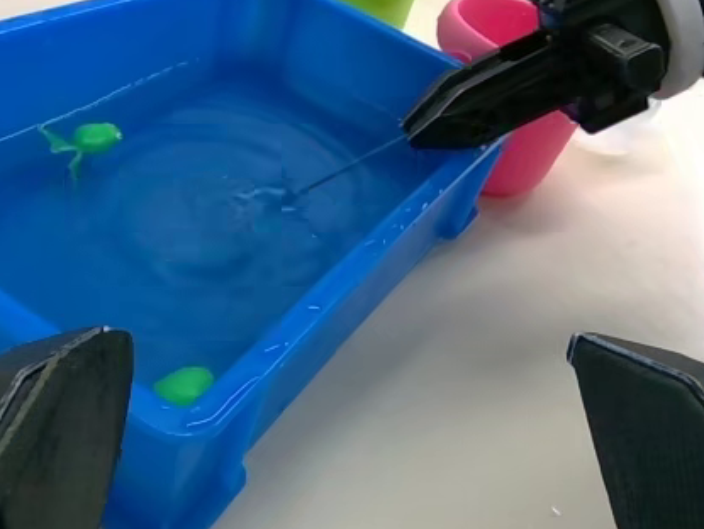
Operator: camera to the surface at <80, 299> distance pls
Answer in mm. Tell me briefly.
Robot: Approximately 234 mm.
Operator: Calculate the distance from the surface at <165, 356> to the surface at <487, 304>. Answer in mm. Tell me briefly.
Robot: Just about 151 mm.
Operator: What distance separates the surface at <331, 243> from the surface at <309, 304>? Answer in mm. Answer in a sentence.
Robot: I get 113 mm.
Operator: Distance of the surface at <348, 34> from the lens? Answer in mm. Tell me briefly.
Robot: Around 345 mm.
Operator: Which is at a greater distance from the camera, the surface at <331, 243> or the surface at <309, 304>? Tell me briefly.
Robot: Looks like the surface at <331, 243>.
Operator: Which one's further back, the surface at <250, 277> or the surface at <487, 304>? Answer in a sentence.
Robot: The surface at <487, 304> is further away.
